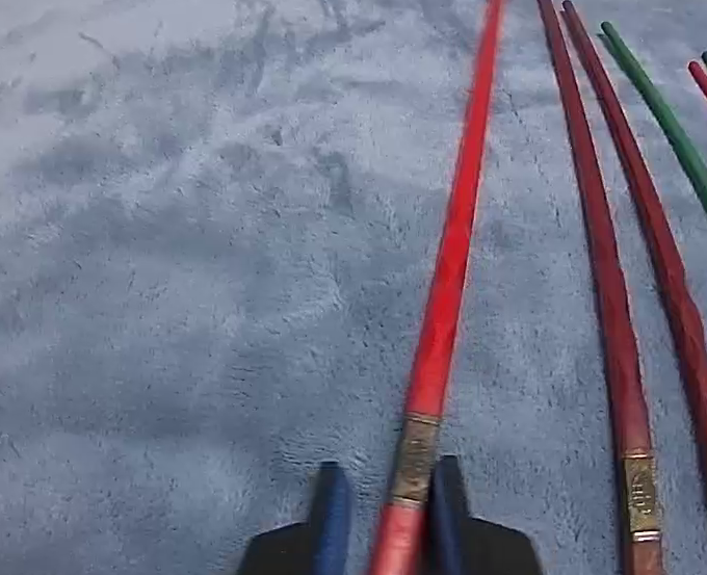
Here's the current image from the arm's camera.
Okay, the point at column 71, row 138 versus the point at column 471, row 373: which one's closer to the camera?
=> the point at column 471, row 373
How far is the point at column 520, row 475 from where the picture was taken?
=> about 122 mm
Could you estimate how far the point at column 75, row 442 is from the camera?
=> about 122 mm
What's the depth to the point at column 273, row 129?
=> about 181 mm
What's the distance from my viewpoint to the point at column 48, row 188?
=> about 164 mm
